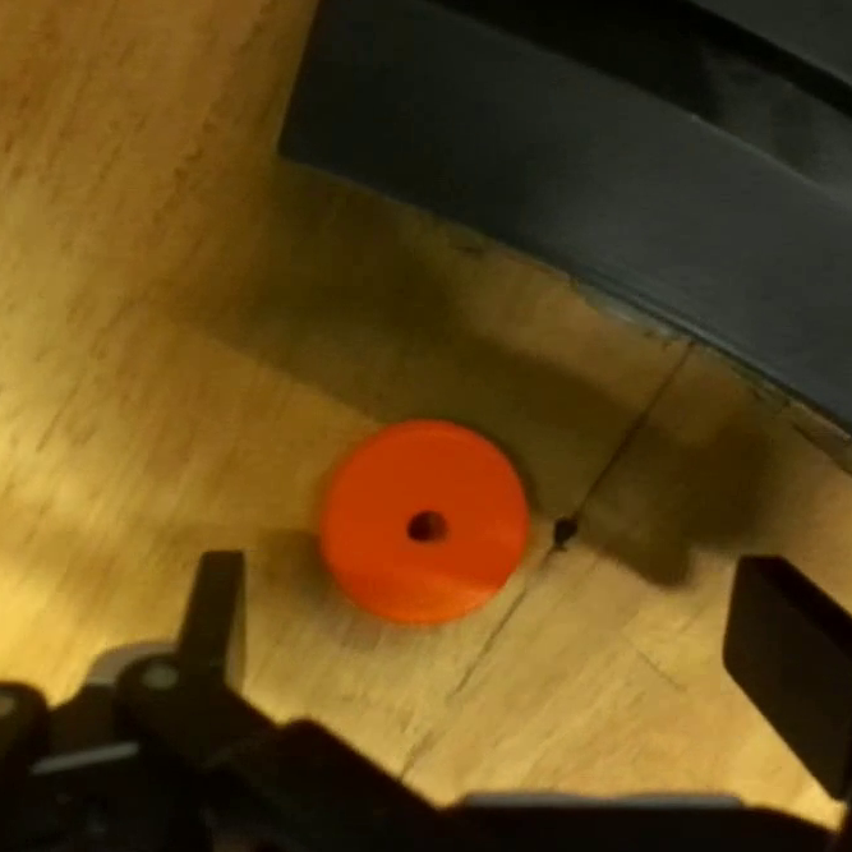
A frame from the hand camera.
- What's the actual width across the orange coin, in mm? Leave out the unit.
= 37
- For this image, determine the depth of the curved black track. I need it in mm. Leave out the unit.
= 134
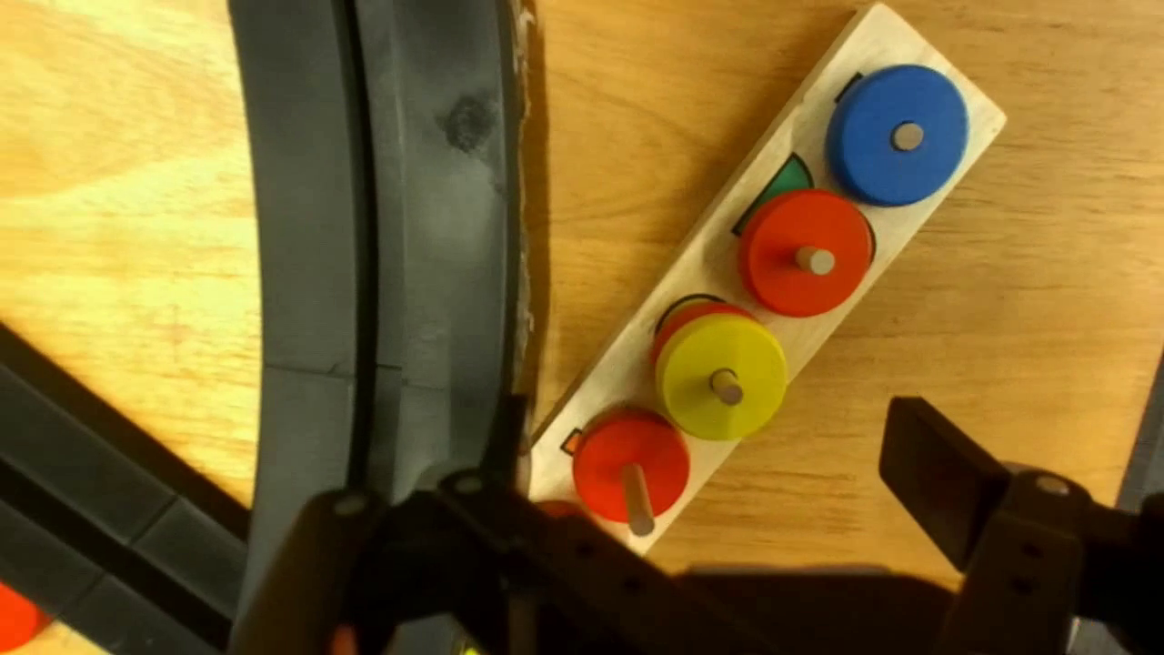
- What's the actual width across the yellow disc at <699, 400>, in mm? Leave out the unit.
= 36
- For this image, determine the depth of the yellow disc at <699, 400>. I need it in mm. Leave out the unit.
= 184
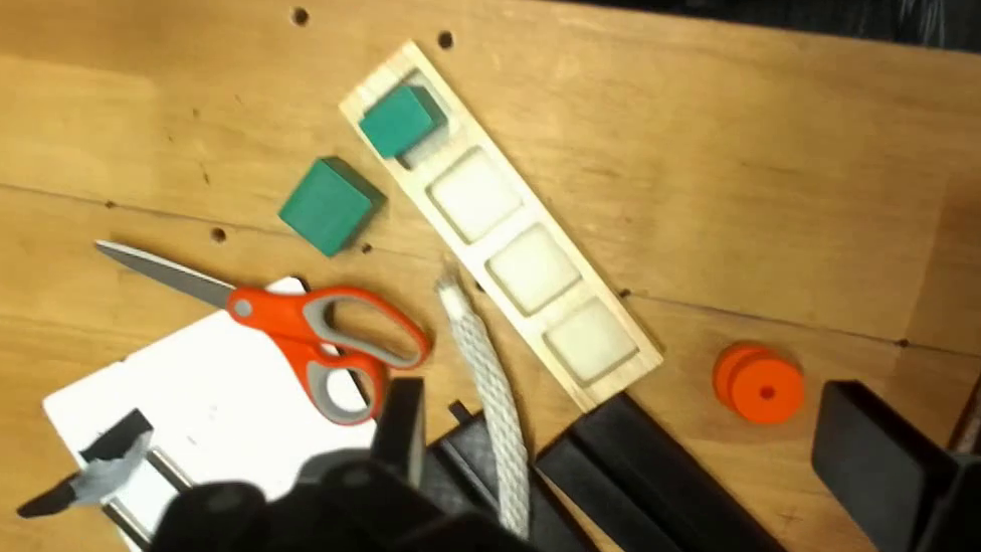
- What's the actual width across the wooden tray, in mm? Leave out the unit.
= 55
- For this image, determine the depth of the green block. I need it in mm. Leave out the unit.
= 373
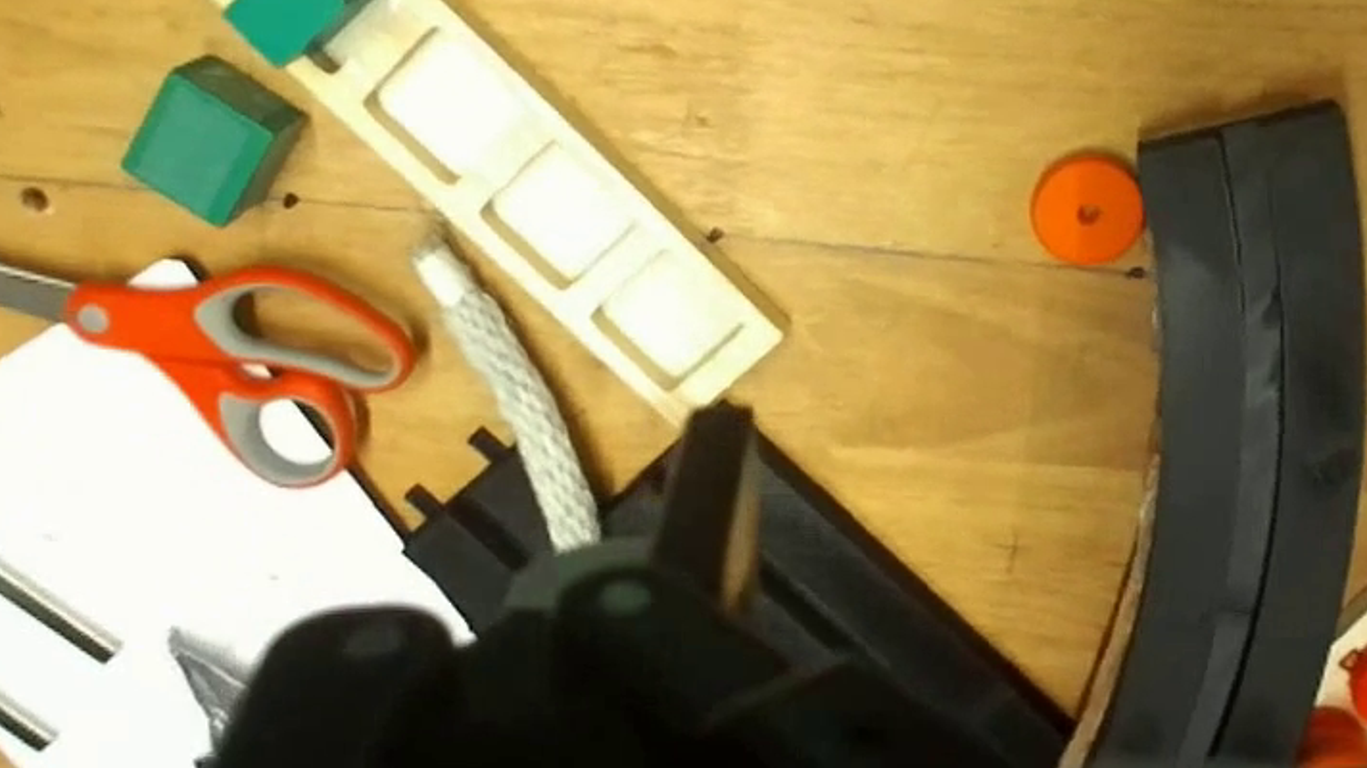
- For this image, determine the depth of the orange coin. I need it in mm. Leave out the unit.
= 472
